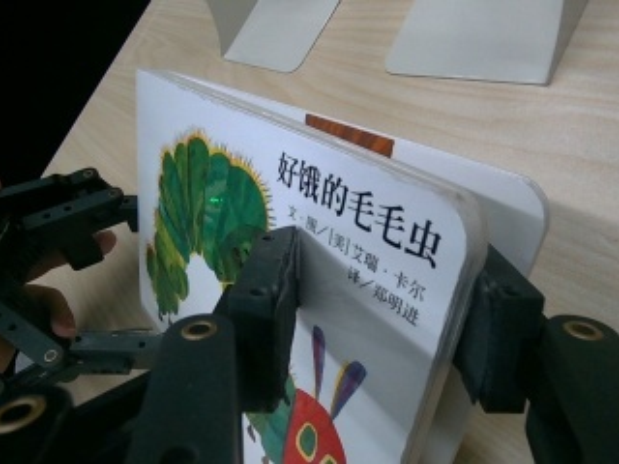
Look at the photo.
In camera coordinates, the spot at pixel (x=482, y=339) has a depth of 2.8 inches.
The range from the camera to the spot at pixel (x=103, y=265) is 12.2 inches.
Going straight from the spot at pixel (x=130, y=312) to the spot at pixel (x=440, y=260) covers 9.6 inches.
